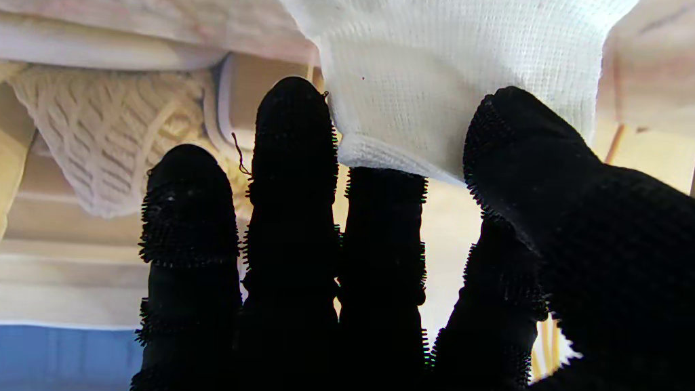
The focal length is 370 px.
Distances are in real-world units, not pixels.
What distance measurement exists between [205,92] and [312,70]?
0.412 ft

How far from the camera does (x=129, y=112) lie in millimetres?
413

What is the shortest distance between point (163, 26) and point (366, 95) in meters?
0.33

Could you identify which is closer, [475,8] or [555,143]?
[555,143]

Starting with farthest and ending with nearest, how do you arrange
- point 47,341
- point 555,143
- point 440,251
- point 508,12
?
point 440,251 > point 47,341 > point 508,12 > point 555,143

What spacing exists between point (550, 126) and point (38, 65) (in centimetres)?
50.4

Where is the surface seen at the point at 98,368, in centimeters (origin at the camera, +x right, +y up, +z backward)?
(-23.3, -16.3, -36.0)

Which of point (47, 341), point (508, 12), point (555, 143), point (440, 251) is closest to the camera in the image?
point (555, 143)

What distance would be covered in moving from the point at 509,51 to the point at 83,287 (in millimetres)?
415

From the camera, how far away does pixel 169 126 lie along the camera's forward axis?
1.386ft

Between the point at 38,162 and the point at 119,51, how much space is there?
0.14m

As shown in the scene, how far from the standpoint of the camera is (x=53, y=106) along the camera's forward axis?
0.40m

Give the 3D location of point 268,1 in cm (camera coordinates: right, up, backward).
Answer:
(-5.3, 13.1, -24.9)

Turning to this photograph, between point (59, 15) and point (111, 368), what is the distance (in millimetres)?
340

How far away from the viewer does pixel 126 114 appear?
1.351 ft

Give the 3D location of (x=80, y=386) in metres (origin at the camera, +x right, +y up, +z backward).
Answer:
(-0.250, -0.179, -0.360)

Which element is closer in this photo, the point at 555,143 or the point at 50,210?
the point at 555,143

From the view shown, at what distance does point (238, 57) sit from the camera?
1.405 feet

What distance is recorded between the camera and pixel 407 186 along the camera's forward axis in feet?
0.34

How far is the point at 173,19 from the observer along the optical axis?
0.32m

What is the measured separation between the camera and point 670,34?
199mm

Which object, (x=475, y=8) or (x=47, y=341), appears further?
(x=47, y=341)

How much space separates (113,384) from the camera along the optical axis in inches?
14.22
